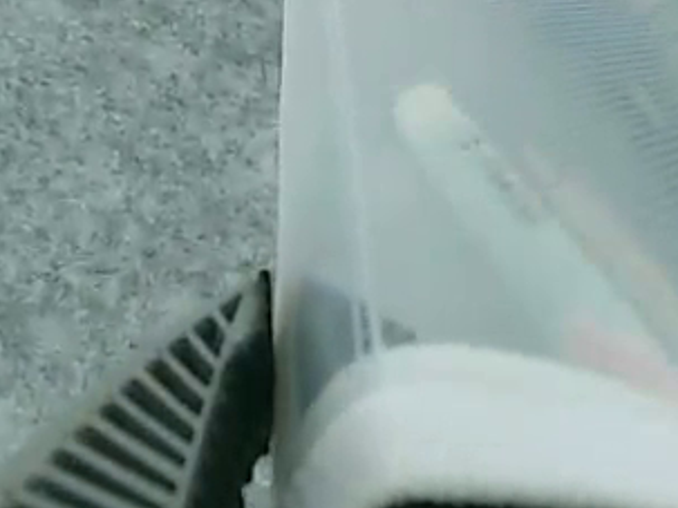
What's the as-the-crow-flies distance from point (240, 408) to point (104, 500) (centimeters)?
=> approx 2.2 centimeters
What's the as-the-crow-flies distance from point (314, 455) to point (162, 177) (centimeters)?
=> approx 18.2 centimeters
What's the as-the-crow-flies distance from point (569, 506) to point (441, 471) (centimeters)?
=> approx 1.2 centimeters
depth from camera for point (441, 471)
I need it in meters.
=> I'd estimate 0.092 meters.
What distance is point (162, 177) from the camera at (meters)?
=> Point (162, 177) sits about 0.275 meters away.
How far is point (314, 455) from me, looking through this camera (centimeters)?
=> It's 10.4 centimeters away.
